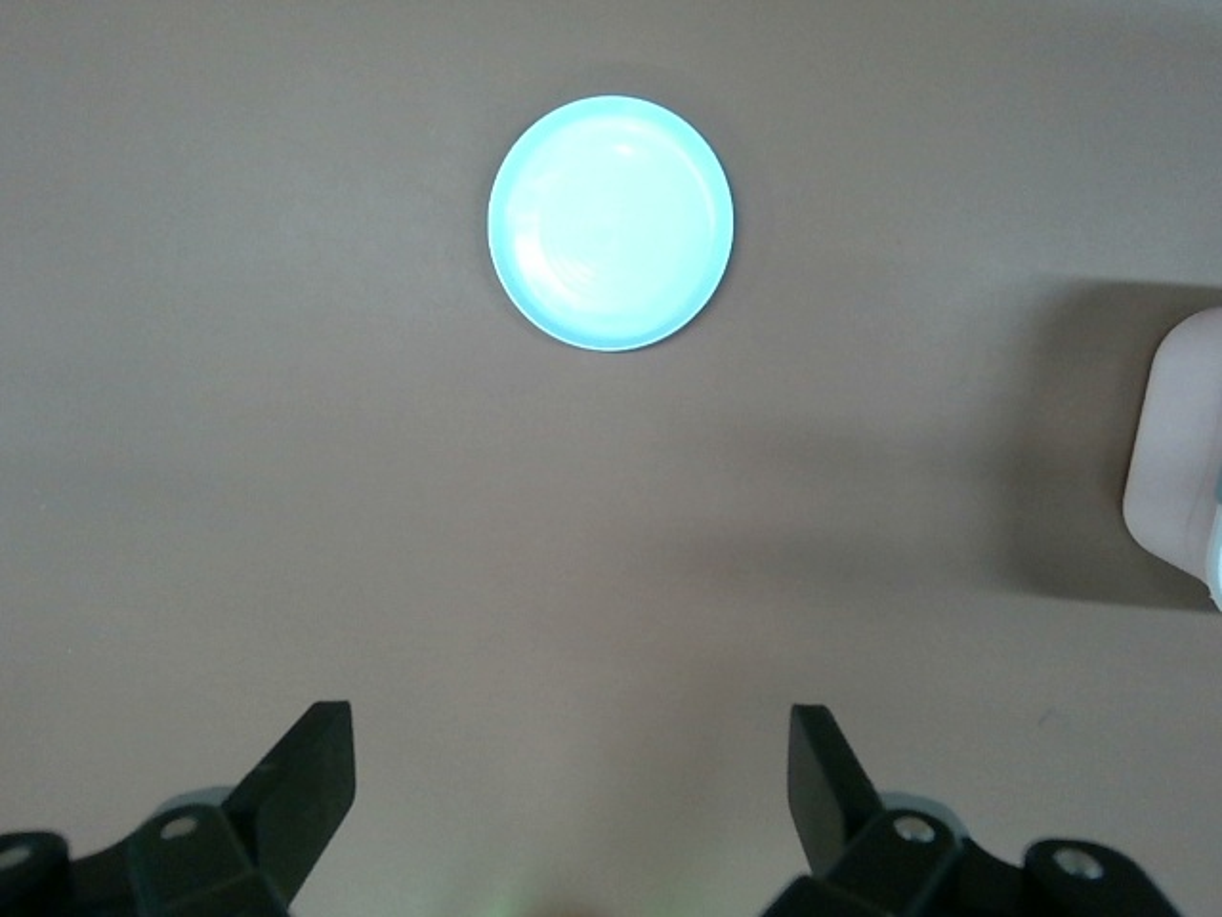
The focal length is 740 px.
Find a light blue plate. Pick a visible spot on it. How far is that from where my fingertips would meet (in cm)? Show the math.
Where the fingertips would meet: pixel (570, 746), depth ≈ 16.4 cm
Light blue plate: pixel (608, 209), depth ≈ 56.4 cm
Forward = object depth − fingertip depth = 56.4 − 16.4 = 40.0 cm
Right of the fingertips ≈ 0.3 cm
Down from the fingertips ≈ -25.8 cm
Distance = √(forward² + right² + down²) = √(40.0² + 0.3² + (-25.8)²) = 47.6 cm
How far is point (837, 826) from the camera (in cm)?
11.9
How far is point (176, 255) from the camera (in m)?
0.59
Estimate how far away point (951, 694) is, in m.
0.63
